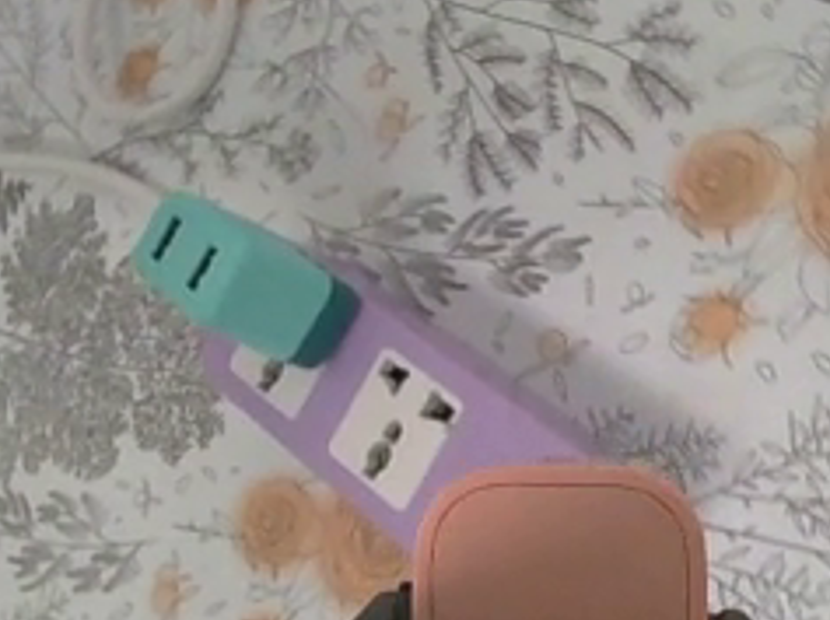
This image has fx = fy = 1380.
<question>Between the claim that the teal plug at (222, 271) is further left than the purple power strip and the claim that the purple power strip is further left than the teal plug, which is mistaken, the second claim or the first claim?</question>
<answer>the second claim</answer>
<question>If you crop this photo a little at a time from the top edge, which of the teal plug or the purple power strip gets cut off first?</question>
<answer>the teal plug</answer>
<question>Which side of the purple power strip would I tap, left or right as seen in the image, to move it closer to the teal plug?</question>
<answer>right</answer>
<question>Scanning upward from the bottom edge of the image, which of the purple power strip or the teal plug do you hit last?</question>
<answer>the teal plug</answer>
